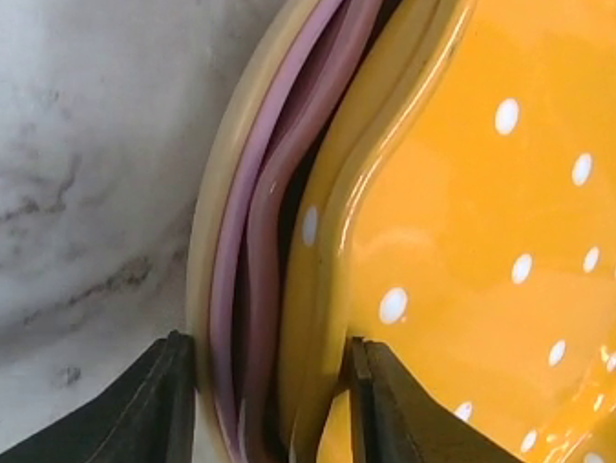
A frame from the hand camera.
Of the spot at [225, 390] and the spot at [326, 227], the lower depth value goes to the spot at [326, 227].
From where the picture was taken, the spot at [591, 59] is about 16.8 centimetres away.
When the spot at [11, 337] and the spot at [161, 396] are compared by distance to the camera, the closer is the spot at [161, 396].
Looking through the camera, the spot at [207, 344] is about 14.3 centimetres away.
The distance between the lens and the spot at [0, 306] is 14.8 centimetres.
